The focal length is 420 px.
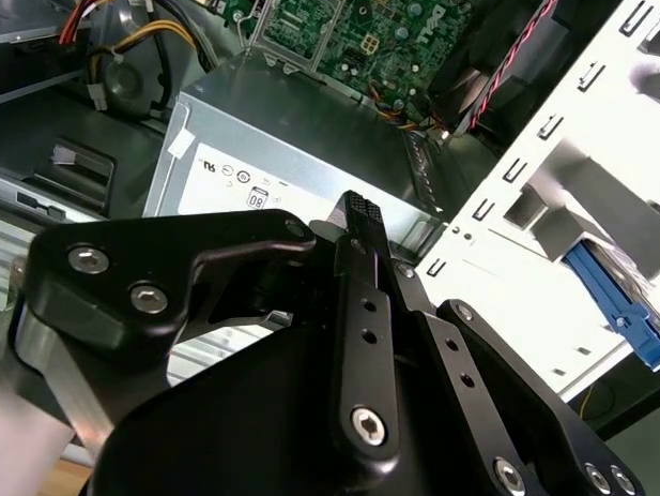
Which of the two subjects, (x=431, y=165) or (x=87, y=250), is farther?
(x=431, y=165)

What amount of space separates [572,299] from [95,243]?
46.7cm

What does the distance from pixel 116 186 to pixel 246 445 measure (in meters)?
0.25

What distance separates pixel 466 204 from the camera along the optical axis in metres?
0.19

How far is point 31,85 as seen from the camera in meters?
0.27

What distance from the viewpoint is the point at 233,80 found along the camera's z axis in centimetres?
23.2

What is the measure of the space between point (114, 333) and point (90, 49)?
329 mm

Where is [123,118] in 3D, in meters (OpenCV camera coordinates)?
(-0.169, -0.106, 0.344)

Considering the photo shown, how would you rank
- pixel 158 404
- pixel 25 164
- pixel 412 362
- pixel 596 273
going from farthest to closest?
pixel 596 273 > pixel 25 164 > pixel 412 362 > pixel 158 404

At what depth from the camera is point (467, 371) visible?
0.09m

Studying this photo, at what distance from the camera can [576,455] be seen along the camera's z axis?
8.0 cm

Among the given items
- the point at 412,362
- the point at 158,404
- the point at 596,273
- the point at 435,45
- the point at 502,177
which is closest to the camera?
the point at 158,404

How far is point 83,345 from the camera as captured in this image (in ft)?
0.22

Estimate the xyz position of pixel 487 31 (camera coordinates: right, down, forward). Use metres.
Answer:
(0.079, -0.109, 0.211)

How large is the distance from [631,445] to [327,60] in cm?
205.6

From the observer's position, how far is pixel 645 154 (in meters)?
0.34

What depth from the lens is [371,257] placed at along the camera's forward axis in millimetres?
119

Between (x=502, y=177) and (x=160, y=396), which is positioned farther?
(x=502, y=177)

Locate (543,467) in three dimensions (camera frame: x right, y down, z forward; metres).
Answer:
(0.043, 0.044, 0.085)

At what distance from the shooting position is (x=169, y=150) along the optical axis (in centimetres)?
20.4

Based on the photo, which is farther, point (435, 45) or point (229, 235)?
point (435, 45)

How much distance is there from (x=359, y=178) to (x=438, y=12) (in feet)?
0.53

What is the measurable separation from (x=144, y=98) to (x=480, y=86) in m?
0.26
